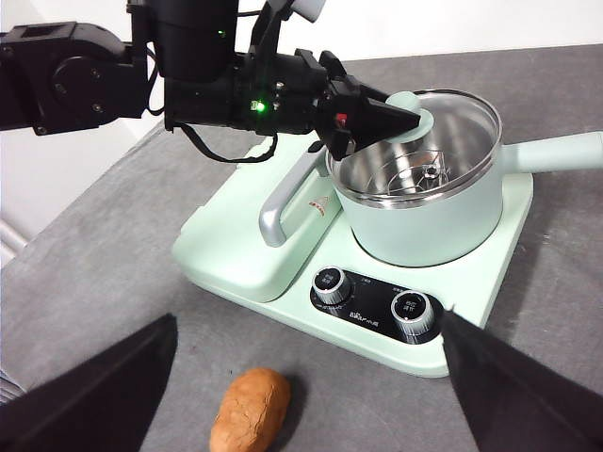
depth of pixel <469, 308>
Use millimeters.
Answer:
~357 mm
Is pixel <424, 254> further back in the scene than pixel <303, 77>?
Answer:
yes
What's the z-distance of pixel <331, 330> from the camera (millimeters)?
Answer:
~394 mm
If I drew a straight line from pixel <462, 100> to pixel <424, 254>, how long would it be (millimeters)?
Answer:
~148 mm
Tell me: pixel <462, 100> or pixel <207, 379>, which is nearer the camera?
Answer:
pixel <462, 100>
